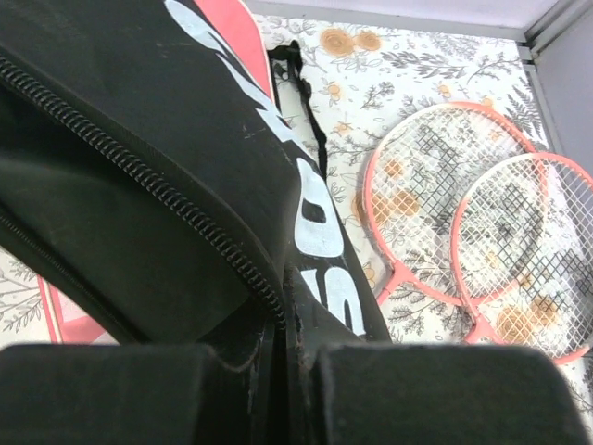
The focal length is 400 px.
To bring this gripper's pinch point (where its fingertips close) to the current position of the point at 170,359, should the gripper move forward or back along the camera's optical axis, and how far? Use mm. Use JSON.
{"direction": "back", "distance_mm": 116}

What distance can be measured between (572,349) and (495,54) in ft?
1.18

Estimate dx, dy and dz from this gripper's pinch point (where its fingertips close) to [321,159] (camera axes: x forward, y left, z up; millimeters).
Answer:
(248, -29, 82)

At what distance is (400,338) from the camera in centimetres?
36.4

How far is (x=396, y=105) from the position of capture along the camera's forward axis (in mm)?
451

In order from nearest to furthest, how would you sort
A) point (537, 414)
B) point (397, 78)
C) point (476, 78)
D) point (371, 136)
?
point (537, 414)
point (371, 136)
point (397, 78)
point (476, 78)

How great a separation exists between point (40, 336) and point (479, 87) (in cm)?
52.4

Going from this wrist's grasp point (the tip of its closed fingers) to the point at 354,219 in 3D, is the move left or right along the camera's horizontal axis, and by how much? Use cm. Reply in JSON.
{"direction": "right", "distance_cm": 6.1}

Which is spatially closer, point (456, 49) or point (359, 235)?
point (359, 235)

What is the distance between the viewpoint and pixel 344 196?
398 mm

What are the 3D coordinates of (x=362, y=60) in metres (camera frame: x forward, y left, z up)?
(0.460, -0.075, 0.185)

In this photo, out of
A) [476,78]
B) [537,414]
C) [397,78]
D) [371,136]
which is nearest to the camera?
[537,414]

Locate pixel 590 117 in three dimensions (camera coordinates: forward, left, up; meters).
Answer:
(0.515, -0.372, 0.133)

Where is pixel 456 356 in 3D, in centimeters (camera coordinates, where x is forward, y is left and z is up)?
(3.4, -1.3, -1.1)

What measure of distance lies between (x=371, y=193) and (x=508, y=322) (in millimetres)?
184

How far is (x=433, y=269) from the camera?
395mm

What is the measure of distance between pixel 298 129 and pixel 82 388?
15.42 inches

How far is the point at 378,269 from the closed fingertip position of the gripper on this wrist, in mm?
247

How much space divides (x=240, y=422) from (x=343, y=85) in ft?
1.42

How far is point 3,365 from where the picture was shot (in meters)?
0.03

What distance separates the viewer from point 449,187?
0.43 metres

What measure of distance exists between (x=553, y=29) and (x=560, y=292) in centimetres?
36.3

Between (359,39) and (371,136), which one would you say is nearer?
(371,136)

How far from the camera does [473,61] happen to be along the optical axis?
50.4 cm

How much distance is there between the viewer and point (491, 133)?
1.544 ft

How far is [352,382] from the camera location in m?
0.03

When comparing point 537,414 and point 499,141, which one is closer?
point 537,414
